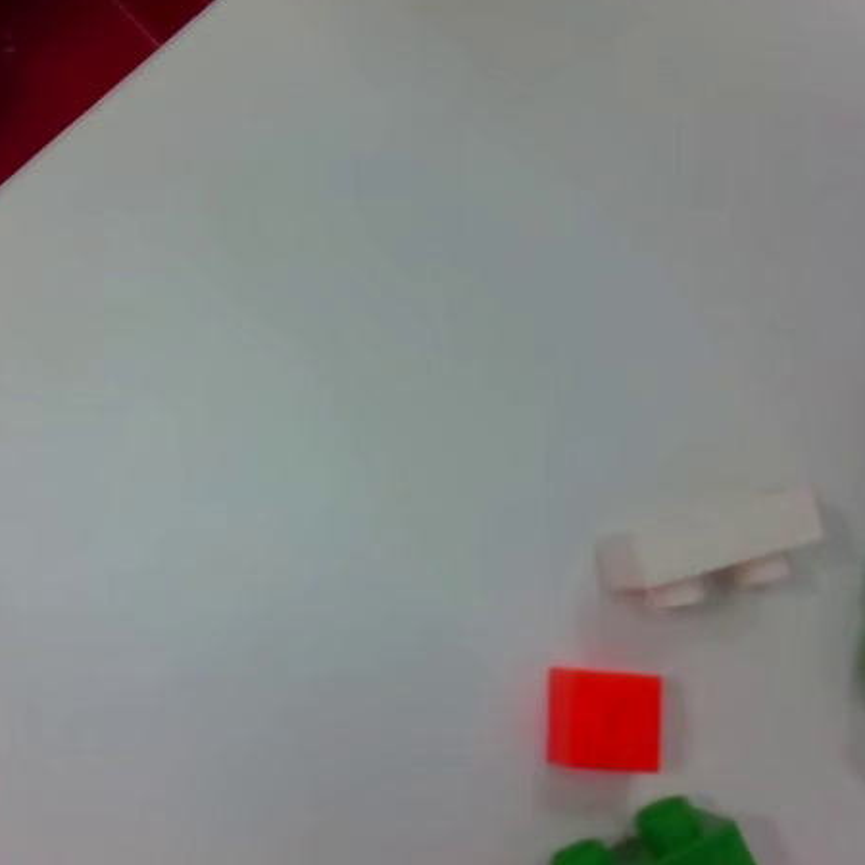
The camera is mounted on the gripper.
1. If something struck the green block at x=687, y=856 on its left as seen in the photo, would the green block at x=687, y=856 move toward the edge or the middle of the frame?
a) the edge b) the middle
a) the edge
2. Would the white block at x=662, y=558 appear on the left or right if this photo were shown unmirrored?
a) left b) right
b) right
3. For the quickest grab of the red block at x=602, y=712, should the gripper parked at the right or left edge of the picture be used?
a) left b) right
b) right
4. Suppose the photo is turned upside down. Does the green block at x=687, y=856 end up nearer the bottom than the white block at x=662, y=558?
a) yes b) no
b) no
